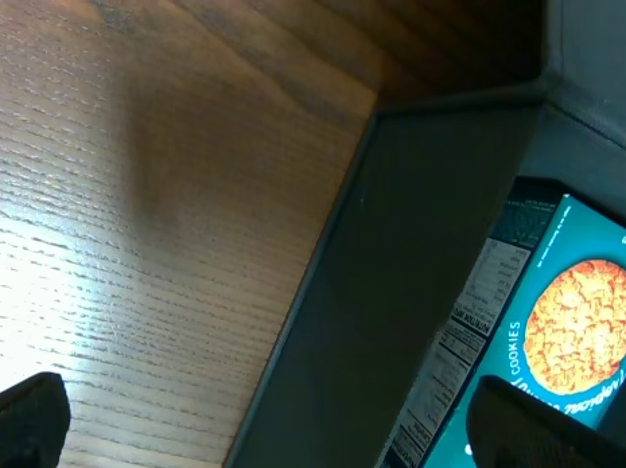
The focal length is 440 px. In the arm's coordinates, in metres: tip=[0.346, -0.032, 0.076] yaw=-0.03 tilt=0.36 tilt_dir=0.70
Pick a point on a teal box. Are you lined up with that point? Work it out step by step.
Teal box: at (555, 242)
Spot straight below the gripper: (204, 278)
Offset right in the image ≈ 0.126 m
Offset up in the image ≈ 0.019 m
Image right, in the arm's axes = (cos(yaw), sin(yaw)) = (cos(-0.03), sin(-0.03)) = (1.000, -0.030)
Image up, in the arm's axes = (-sin(yaw), cos(yaw)) = (0.030, 1.000)
Move = offset right · image right + offset up · image up = 0.126 · (1.000, -0.030) + 0.019 · (0.030, 1.000) = (0.127, 0.015) m
Target = tip + move = (0.346, -0.032) + (0.127, 0.015) = (0.473, -0.017) m
Distance to move = √(0.127² + 0.015²) = 0.128 m
Lined up (within 0.02 m)? 0.128 ≥ 0.02, so no
